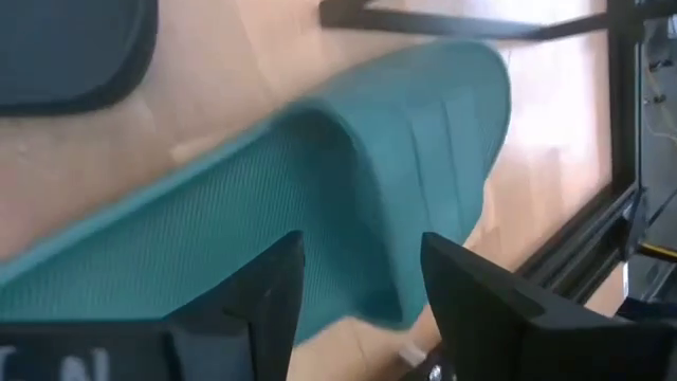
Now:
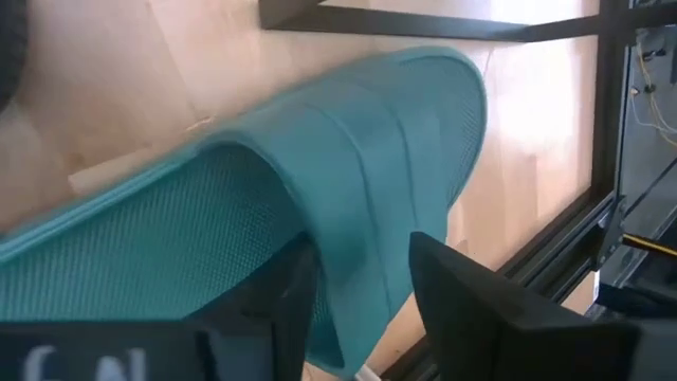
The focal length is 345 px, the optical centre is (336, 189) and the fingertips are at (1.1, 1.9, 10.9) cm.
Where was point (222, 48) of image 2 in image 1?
[289, 44]
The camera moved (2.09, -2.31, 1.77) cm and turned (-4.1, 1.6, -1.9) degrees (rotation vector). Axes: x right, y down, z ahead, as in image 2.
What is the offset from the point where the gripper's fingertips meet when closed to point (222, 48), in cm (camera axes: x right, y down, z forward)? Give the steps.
Match in image 1: (289, 44)
Lens distortion: small
Corrected for the turn = (289, 44) rotated by (4.1, -1.6, 1.9) degrees = (283, 12)
Parallax in x = 283 - 222 = 61 px
Pixels from centre = 283 - 336 = -53 px
Depth = (focal length × move right - pixels from centre × move ahead) / parallax = (345 × 2.09 - (-53) × 1.77) / 61 = (721.05 - (-93.81)) / 61 = 814.86 / 61 = 13.4 cm
Right of the camera = (x - centre x) × depth / focal length = (222 - 336) × 13.4 / 345 = -4.4 cm
Down from the camera = (y - centre y) × depth / focal length = (48 - 189) × 13.4 / 345 = -5.5 cm
From the fingertips = (right, down, depth) - fingertips = (-4.4, -5.5, 13.4) - (1.1, 1.9, 10.9) = (-5.5, -7.4, 2.5) cm
Would closing now pinch that exact spot? no
